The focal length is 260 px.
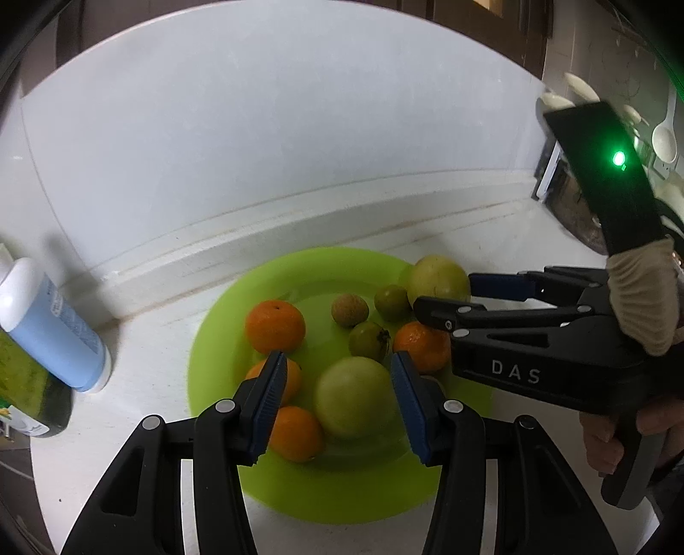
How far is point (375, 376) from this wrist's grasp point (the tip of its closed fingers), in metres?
0.023

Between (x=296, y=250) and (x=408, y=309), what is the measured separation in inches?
5.04

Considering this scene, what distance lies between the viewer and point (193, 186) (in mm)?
180

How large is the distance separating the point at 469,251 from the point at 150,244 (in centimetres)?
34.4

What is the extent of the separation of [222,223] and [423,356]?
0.655 feet

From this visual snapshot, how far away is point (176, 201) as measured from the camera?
0.593 ft

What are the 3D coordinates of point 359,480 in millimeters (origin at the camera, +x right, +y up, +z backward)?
(13, -114, -127)

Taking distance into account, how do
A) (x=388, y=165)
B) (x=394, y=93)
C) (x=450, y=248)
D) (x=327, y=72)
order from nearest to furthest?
1. (x=327, y=72)
2. (x=394, y=93)
3. (x=388, y=165)
4. (x=450, y=248)

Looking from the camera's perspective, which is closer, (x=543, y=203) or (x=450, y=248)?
(x=450, y=248)

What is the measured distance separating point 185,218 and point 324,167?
135mm

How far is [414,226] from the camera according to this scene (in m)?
0.312

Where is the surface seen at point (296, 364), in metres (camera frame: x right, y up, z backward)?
(-0.027, -0.048, -0.163)

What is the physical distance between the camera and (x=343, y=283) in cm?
23.3

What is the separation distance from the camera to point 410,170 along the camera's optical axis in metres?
0.273

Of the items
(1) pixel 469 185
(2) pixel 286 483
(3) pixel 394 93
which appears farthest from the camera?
(1) pixel 469 185

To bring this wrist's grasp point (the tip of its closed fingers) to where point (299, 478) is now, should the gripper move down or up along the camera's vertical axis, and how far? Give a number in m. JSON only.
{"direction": "down", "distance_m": 0.077}

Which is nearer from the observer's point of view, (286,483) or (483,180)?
(286,483)

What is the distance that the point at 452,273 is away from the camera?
0.172 meters

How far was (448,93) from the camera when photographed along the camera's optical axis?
0.210 m

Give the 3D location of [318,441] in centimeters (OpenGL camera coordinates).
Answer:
(-1.2, -8.6, -13.2)

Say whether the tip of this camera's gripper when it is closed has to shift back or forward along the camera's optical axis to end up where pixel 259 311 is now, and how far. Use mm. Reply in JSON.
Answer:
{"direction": "forward", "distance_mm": 43}

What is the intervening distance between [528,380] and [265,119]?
230 millimetres

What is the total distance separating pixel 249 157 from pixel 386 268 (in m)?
0.154

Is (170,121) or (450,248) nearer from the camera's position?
(170,121)

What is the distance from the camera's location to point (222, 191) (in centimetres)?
19.8

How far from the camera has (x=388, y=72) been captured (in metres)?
0.175

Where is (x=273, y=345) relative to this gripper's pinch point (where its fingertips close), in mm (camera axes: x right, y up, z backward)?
(-44, -2, -39)
